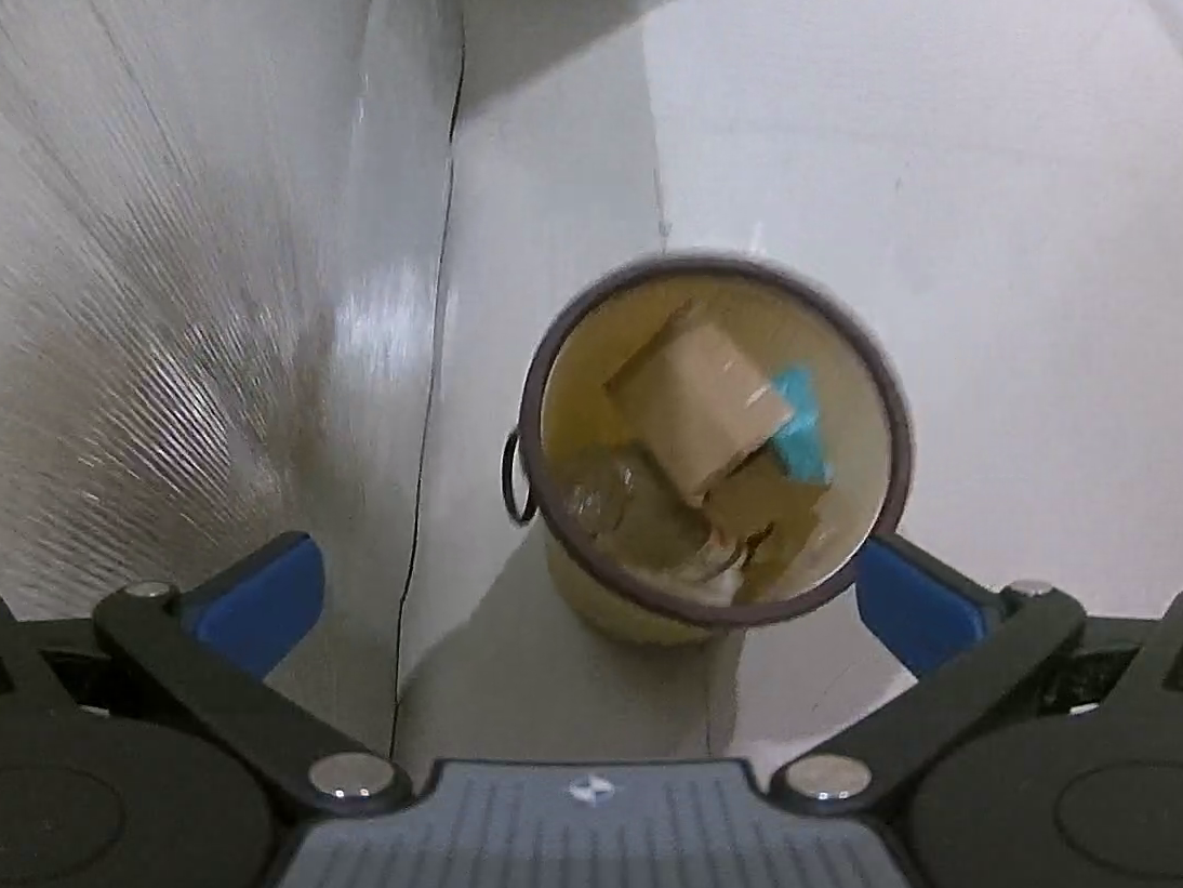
Which one is the better candidate to cover up the other by being placed over it, the bin at column 781, row 321 or the cardboard box at column 690, row 395?
Answer:
the bin
Suppose the cardboard box at column 690, row 395 and the bin at column 781, row 321 traded containers that were each made to measure. Which would end up not fitting, the bin at column 781, row 321 or the cardboard box at column 690, row 395?
Answer:
the bin
Suppose the lens faces south horizontally: is the bin at column 781, row 321 more to the east or west of the image centre?
Answer:
west
